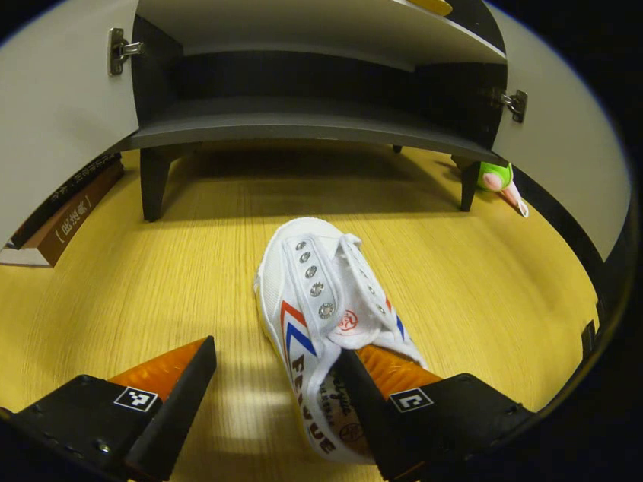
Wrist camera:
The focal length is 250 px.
(1) How far off is the yellow floor at <140, 288> from whoever took this picture? I need it in cm. No need to be exact.
Solution: ~18 cm
(2) How far off is the shoe cabinet at <300, 126> from whoever took this picture? I need it in cm. No need to be exact.
Solution: ~20 cm
(3) How far off is point <212, 127> from whoever took this picture? I need it in cm. No need to be exact.
Solution: ~18 cm
(4) How far off is point <90, 264> from whoever took this picture? I need it in cm. No need to be exact.
Solution: ~18 cm
(5) How far off is point <141, 306> from whoever took this picture? I need it in cm. No need to be exact.
Solution: ~17 cm
(6) How far off is point <157, 144> from whoever took this picture? I need it in cm. No need to be exact.
Solution: ~17 cm
(7) What's the z-distance of point <283, 210> from the camera? I need it in cm. No need to be exact.
Solution: ~29 cm
(8) point <165, 226> further than 60 cm from cam
Return a boolean.
Solution: false
